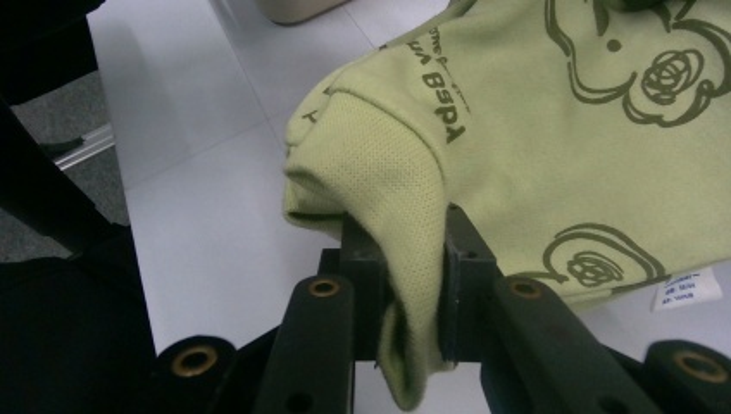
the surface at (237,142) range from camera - 0.252 metres.
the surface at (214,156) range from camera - 0.250 metres.
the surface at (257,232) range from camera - 0.222 metres.
